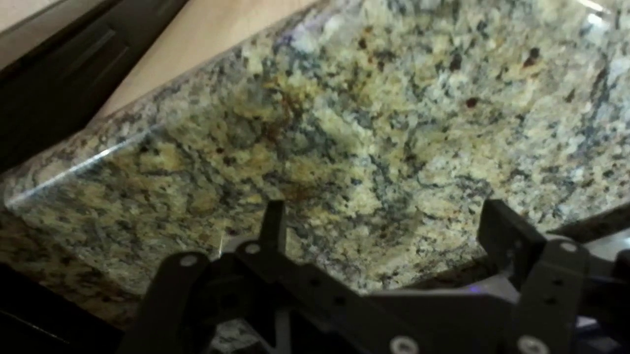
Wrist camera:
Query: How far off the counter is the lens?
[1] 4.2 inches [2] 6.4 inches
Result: 2
